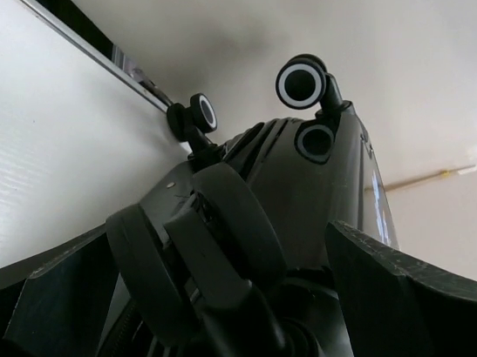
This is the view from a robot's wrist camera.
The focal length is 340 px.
If the picture were reflected across its vertical centre line, is the dark shell at [339, 194] then to the left or right of the black double wheel at [235, 228]?
=> Left
If I poke the right side of the black double wheel at [235, 228], as seen in the image, does it move closer to the dark shell at [339, 194]?
=> No
